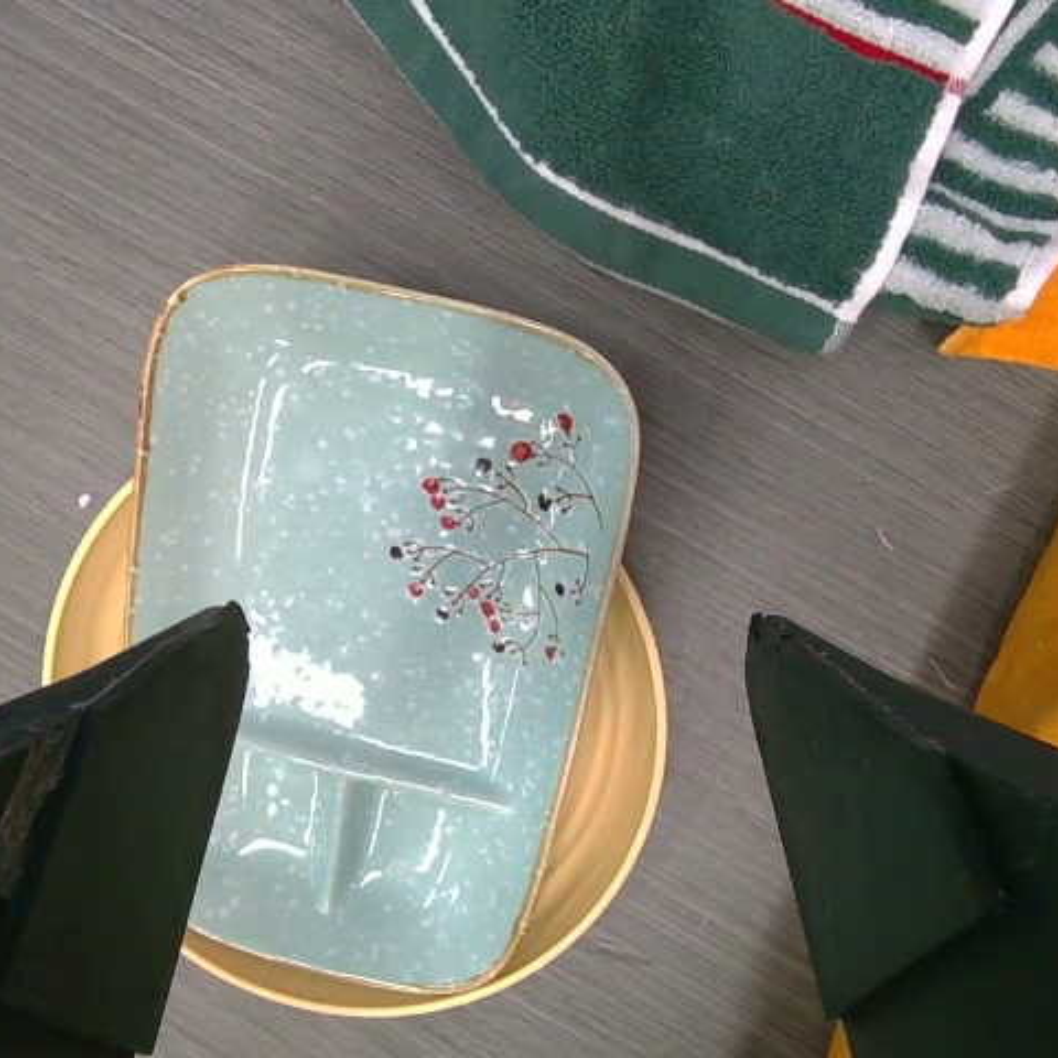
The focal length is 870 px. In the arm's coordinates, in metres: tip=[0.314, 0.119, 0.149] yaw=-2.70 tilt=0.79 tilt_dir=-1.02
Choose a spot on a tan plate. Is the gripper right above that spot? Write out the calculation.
Tan plate: pixel (620, 759)
Spot straight below the gripper: (533, 563)
Offset right in the image ~ 0.026 m
Offset up in the image ~ -0.065 m
Image right, in the arm's axes = (cos(yaw), sin(yaw)) = (cos(-2.70), sin(-2.70)) = (-0.904, -0.427)
Image up, in the arm's axes = (-sin(yaw), cos(yaw)) = (0.427, -0.904)
Move = offset right * image right + offset up * image up = 0.026 * (-0.904, -0.427) + (-0.065) * (0.427, -0.904) = (-0.051, 0.048) m
Target = tip + move = (0.314, 0.119) + (-0.051, 0.048) = (0.263, 0.167) m
Distance to move = sqrt((-0.051)**2 + 0.048**2) = 0.070 m
Lined up (within 0.02 m)? 0.070 >= 0.02, so no
